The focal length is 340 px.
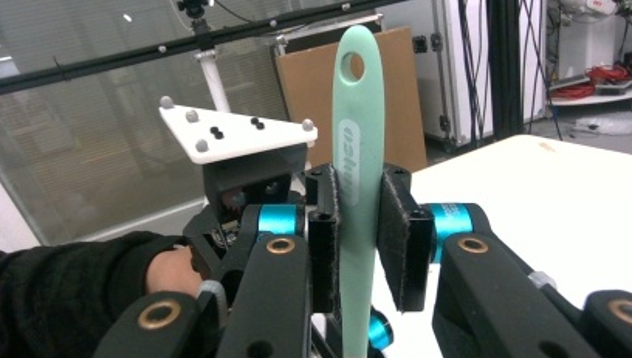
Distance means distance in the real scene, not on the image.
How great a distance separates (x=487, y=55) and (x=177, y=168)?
1.955 m

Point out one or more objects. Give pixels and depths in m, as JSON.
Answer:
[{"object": "mint-green handle", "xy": [360, 110], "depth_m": 0.095}]

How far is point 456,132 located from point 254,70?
1.338 m

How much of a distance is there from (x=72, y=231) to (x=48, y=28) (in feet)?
4.028

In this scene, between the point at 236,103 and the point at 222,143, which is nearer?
the point at 222,143

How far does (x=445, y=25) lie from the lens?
1823 millimetres

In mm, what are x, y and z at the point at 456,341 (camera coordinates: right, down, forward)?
(28, 33, 67)

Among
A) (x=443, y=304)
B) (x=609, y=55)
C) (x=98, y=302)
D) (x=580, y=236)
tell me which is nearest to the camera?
(x=443, y=304)

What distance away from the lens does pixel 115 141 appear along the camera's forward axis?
2141mm

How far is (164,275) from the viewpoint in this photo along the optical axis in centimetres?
26.5

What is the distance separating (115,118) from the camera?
210.6cm

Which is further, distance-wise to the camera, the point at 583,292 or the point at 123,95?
the point at 123,95

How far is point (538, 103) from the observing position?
87.17 inches

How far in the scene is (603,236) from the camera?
35.4 centimetres

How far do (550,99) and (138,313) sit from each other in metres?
2.902

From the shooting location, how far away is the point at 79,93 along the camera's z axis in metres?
2.007

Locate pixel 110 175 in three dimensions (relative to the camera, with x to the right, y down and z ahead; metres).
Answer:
(-1.332, -0.020, 2.186)

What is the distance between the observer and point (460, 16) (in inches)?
45.62
